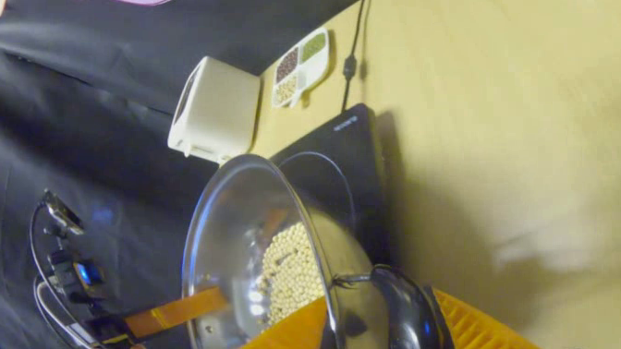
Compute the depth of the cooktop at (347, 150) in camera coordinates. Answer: Roughly 0.316 metres
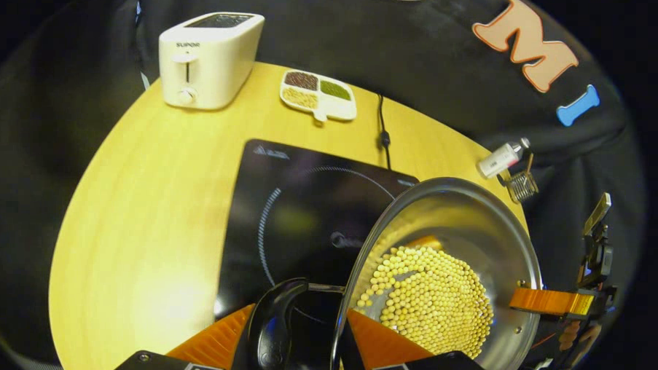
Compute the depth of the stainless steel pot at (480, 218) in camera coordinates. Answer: Roughly 0.200 metres
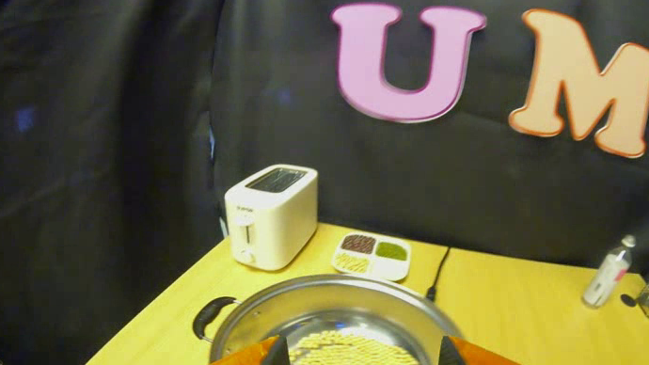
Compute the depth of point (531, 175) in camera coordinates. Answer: Roughly 0.511 metres
